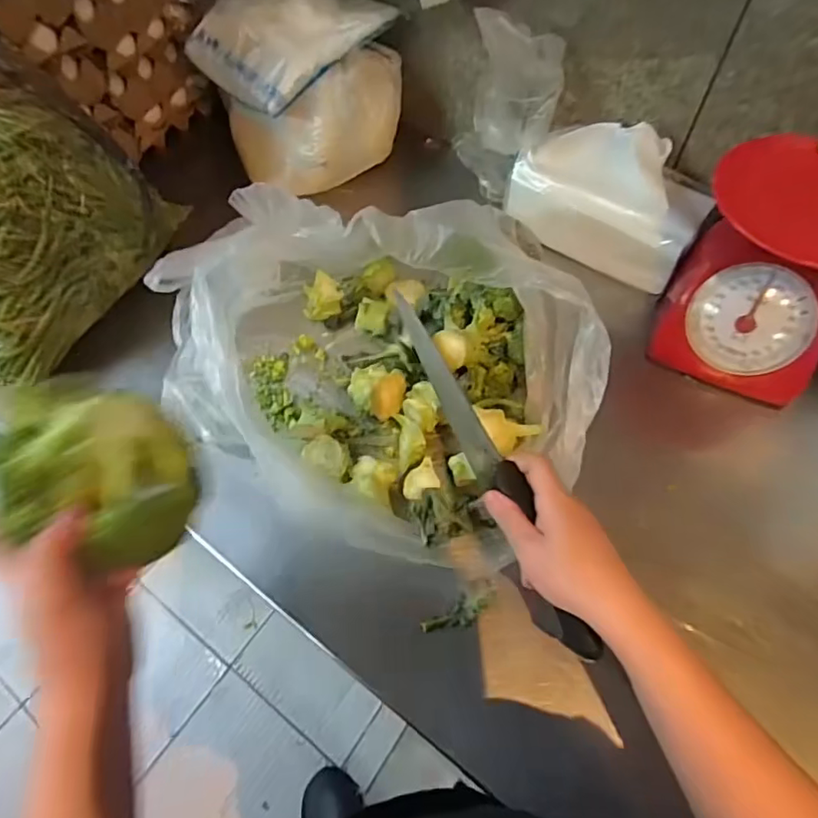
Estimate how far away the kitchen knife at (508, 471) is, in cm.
44.2
